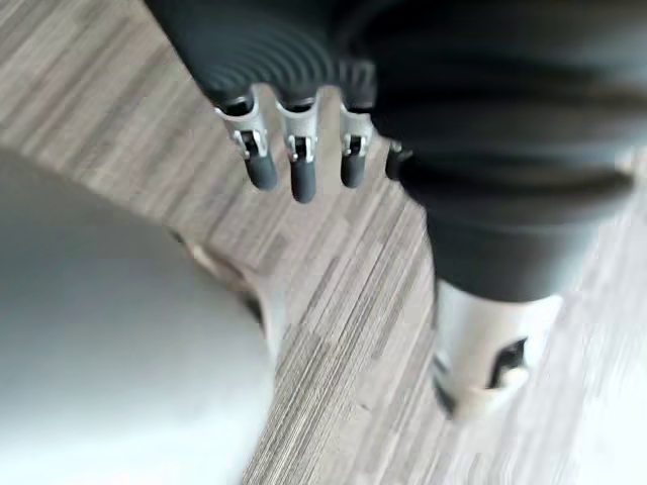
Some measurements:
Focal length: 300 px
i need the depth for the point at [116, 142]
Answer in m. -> 0.474
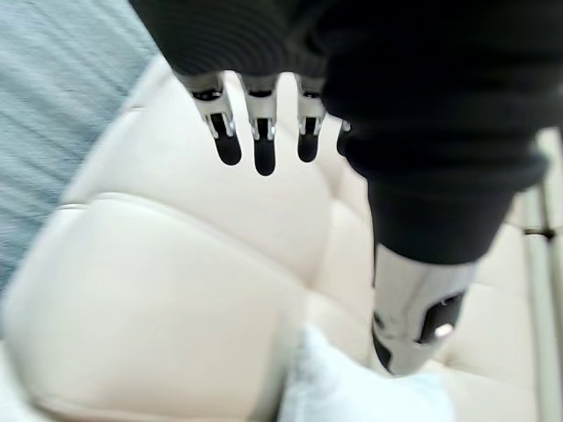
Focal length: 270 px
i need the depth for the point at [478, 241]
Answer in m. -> 0.061
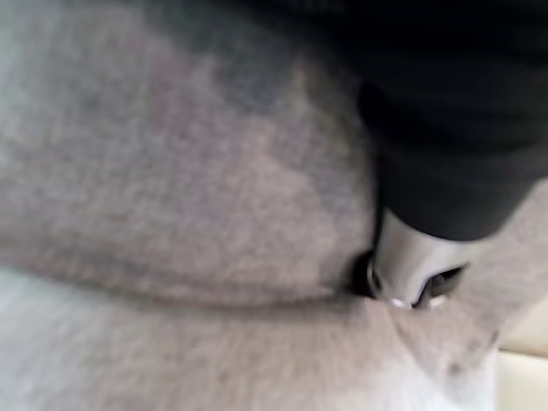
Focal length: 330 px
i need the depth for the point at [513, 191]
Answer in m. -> 0.061
